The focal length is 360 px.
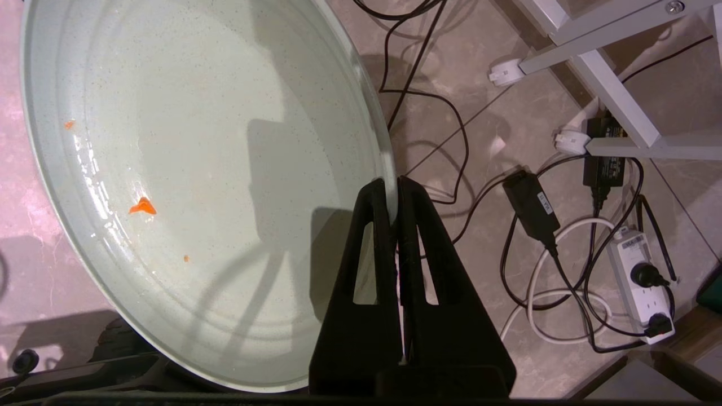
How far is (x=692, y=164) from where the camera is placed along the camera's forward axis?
68.7 cm

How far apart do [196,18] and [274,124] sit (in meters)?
0.056

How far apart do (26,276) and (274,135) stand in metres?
0.685

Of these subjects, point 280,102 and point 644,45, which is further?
point 644,45

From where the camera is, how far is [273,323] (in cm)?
19.2

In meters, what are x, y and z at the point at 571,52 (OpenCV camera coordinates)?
(0.260, -0.189, 0.447)

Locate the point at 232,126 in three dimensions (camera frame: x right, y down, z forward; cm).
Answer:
(-6.3, -3.8, 17.6)

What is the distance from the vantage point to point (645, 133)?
47.8 centimetres

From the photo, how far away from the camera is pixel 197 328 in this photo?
0.667 ft

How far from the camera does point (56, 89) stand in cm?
17.6

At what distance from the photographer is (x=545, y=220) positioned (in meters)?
0.632

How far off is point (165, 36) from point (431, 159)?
50.4cm

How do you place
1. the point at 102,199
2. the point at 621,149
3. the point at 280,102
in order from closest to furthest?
the point at 280,102 < the point at 102,199 < the point at 621,149

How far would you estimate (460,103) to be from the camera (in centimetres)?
61.1

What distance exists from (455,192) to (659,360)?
555 millimetres

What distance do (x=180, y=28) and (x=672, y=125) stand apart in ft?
2.737

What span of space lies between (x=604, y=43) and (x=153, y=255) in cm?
47.6

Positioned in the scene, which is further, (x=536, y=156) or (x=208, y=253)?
(x=536, y=156)

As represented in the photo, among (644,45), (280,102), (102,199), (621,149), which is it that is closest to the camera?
(280,102)

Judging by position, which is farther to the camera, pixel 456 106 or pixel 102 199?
pixel 456 106

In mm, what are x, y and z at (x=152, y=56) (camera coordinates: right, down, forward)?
(-100, -71, 173)

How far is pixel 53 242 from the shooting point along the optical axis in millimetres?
591

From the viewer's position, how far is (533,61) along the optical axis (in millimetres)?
521
